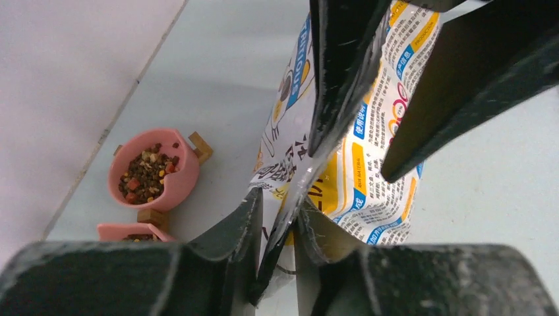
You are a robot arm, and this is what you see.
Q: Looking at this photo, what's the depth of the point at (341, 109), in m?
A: About 0.108 m.
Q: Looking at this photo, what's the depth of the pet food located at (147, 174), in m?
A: About 0.420 m.
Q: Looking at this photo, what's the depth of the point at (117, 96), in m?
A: About 0.572 m.
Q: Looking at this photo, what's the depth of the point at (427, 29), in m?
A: About 0.243 m.
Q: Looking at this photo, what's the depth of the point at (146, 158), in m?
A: About 0.434 m.
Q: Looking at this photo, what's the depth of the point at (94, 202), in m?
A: About 0.470 m.
